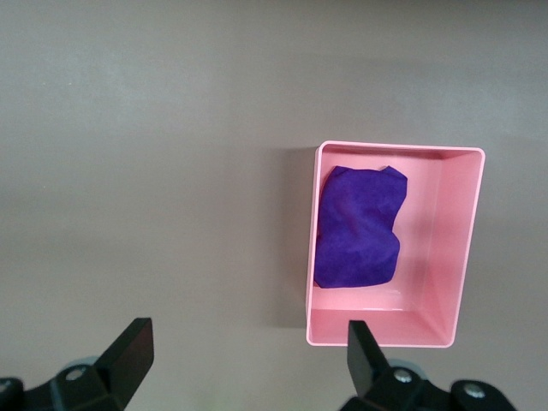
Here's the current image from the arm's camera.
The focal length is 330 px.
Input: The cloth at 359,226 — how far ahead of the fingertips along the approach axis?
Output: 401 mm.
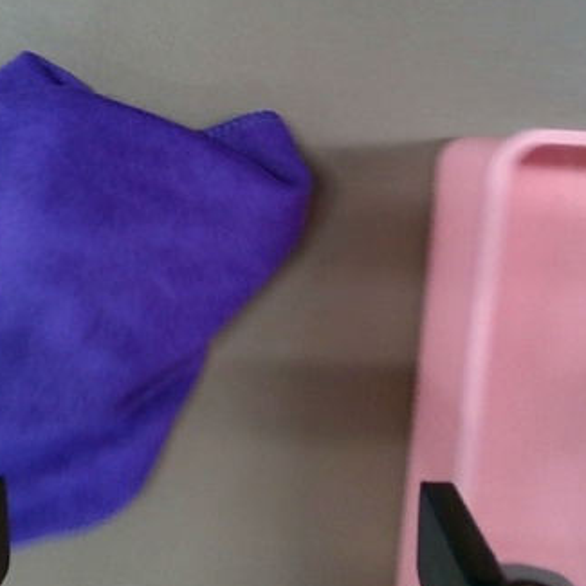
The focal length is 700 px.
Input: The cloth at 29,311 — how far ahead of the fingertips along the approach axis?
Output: 143 mm.
